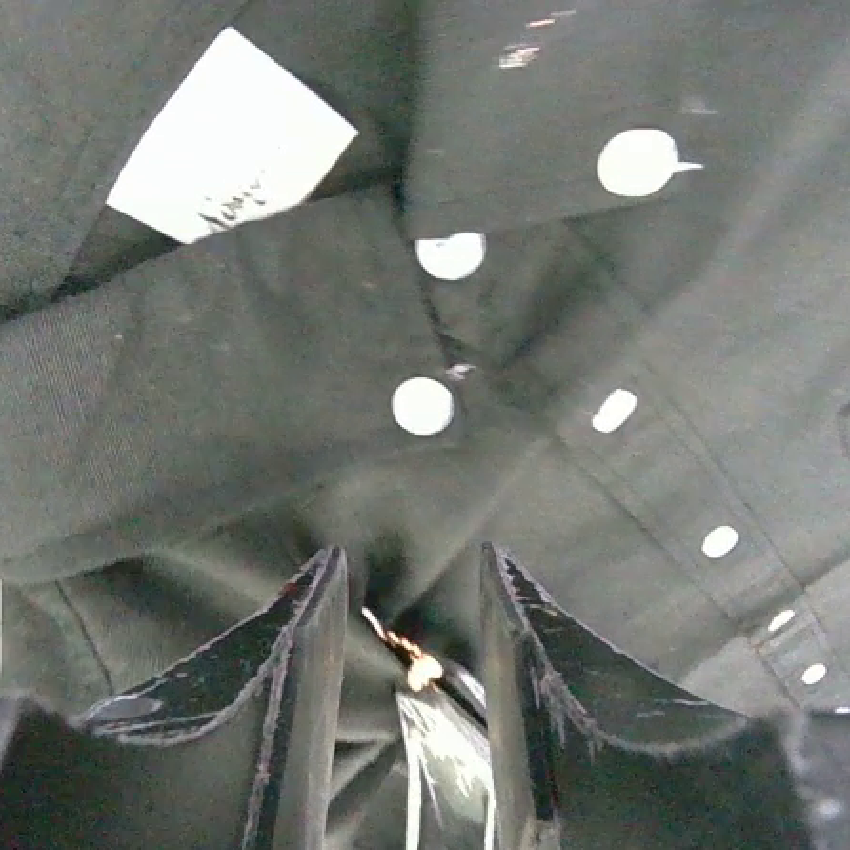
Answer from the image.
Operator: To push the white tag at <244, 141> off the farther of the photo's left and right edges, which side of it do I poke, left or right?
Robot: Left
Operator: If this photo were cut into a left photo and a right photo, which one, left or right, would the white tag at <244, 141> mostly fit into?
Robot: Left
